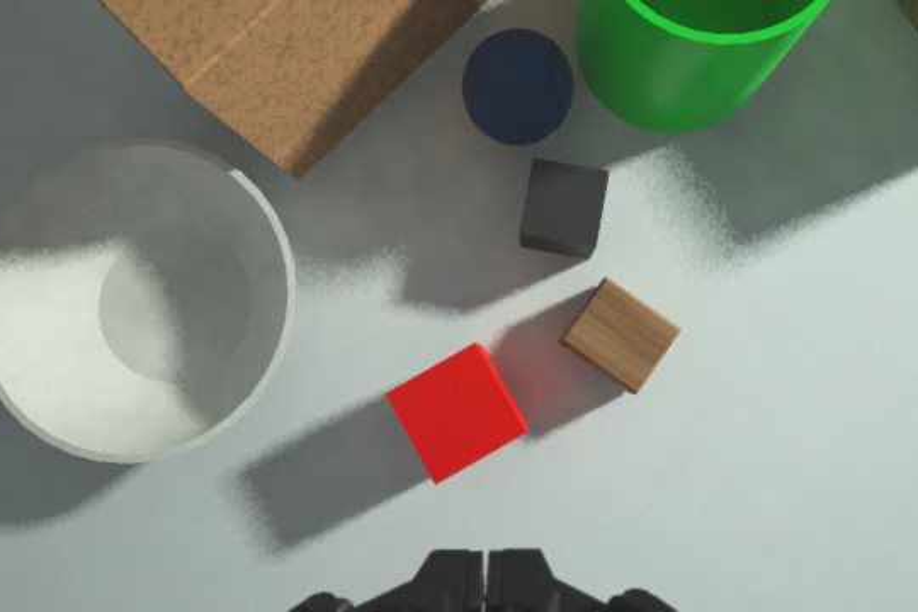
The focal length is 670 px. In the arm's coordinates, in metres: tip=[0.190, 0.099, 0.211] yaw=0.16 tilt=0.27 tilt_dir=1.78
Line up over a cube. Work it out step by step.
Cube: at (458, 412)
Going straight down, the gripper lands at: (511, 457)
Error right in the image: about -0.017 m
Error up in the image: about 0.020 m
Image right, in the arm's axes = (cos(yaw), sin(yaw)) = (cos(0.16), sin(0.16)) = (0.987, 0.159)
Image up, in the arm's axes = (-sin(yaw), cos(yaw)) = (-0.159, 0.987)
Move = error right * image right + error up * image up = -0.017 * (0.987, 0.159) + 0.020 * (-0.159, 0.987) = (-0.020, 0.017) m
New position = tip + move = (0.190, 0.099) + (-0.020, 0.017) = (0.170, 0.116) m
Distance to move = sqrt((-0.020)^2 + 0.017^2) = 0.026 m
Lined up before the move (within 0.02 m)? 0.026 >= 0.02, so no
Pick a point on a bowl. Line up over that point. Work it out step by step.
Bowl: at (133, 300)
Going straight down, the gripper lands at: (511, 457)
Error right in the image: about -0.152 m
Error up in the image: about 0.064 m
Image right, in the arm's axes = (cos(yaw), sin(yaw)) = (cos(0.16), sin(0.16)) = (0.987, 0.159)
Image up, in the arm's axes = (-sin(yaw), cos(yaw)) = (-0.159, 0.987)
Move = error right * image right + error up * image up = -0.152 * (0.987, 0.159) + 0.064 * (-0.159, 0.987) = (-0.160, 0.039) m
New position = tip + move = (0.190, 0.099) + (-0.160, 0.039) = (0.030, 0.138) m
Distance to move = sqrt((-0.160)^2 + 0.039^2) = 0.165 m
Lined up before the move (within 0.02 m)? 0.165 >= 0.02, so no
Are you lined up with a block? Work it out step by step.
Block: at (619, 335)
Going straight down, the gripper lands at: (511, 457)
Error right in the image: about 0.041 m
Error up in the image: about 0.046 m
Image right, in the arm's axes = (cos(yaw), sin(yaw)) = (cos(0.16), sin(0.16)) = (0.987, 0.159)
Image up, in the arm's axes = (-sin(yaw), cos(yaw)) = (-0.159, 0.987)
Move = error right * image right + error up * image up = 0.041 * (0.987, 0.159) + 0.046 * (-0.159, 0.987) = (0.033, 0.052) m
New position = tip + move = (0.190, 0.099) + (0.033, 0.052) = (0.223, 0.151) m
Distance to move = sqrt(0.033^2 + 0.052^2) = 0.062 m
Lined up (within 0.02 m)? 0.062 >= 0.02, so no
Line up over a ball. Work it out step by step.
Ball: at (517, 87)
Going straight down, the gripper lands at: (511, 457)
Error right in the image: about 0.004 m
Error up in the image: about 0.133 m
Image right, in the arm's axes = (cos(yaw), sin(yaw)) = (cos(0.16), sin(0.16)) = (0.987, 0.159)
Image up, in the arm's axes = (-sin(yaw), cos(yaw)) = (-0.159, 0.987)
Move = error right * image right + error up * image up = 0.004 * (0.987, 0.159) + 0.133 * (-0.159, 0.987) = (-0.017, 0.132) m
New position = tip + move = (0.190, 0.099) + (-0.017, 0.132) = (0.173, 0.231) m
Distance to move = sqrt((-0.017)^2 + 0.132^2) = 0.133 m
Lined up before the move (within 0.02 m)? 0.133 >= 0.02, so no
